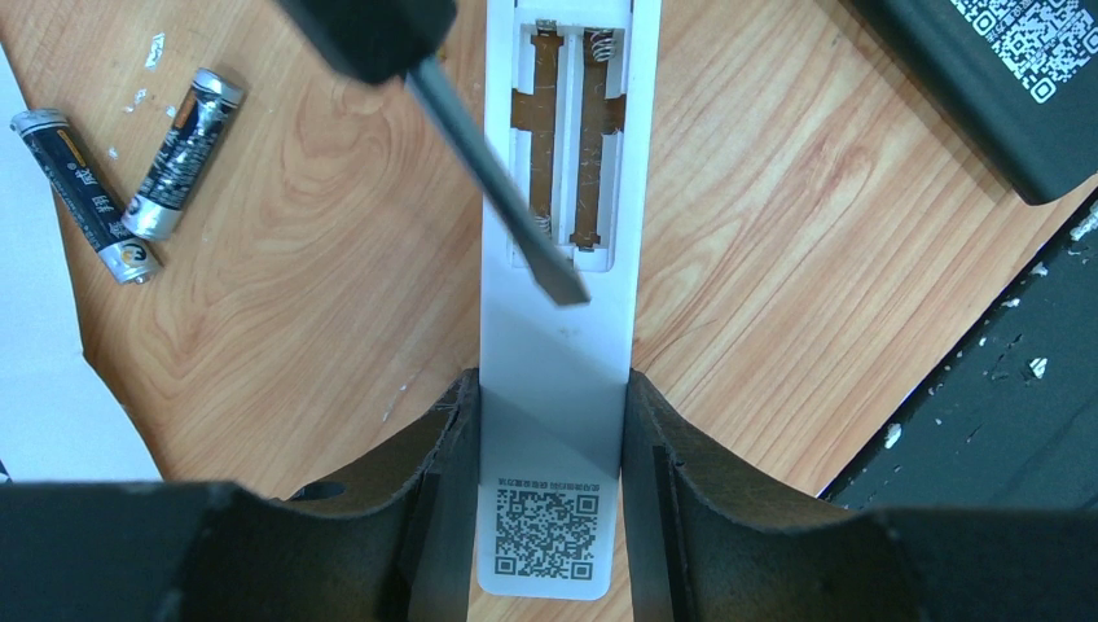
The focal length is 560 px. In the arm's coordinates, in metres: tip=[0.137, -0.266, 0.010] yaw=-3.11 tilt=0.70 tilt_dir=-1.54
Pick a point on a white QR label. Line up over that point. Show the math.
White QR label: pixel (1039, 33)
Spot straight below the gripper: (553, 381)
Error right in the picture ≈ 0.106 m
Error up in the picture ≈ 0.085 m
Picture right, in the arm's axes = (cos(yaw), sin(yaw)) = (cos(-3.11), sin(-3.11)) = (-1.000, -0.032)
Picture up, in the arm's axes = (-sin(yaw), cos(yaw)) = (0.032, -1.000)
Move = error right × picture right + error up × picture up = 0.106 × (-1.000, -0.032) + 0.085 × (0.032, -1.000) = (-0.103, -0.088) m
Target = tip + move = (0.137, -0.266) + (-0.103, -0.088) = (0.034, -0.354) m
Distance to move = √((-0.103)² + (-0.088)²) = 0.135 m
Lined up before moving (within 0.02 m)? 0.135 ≥ 0.02, so no
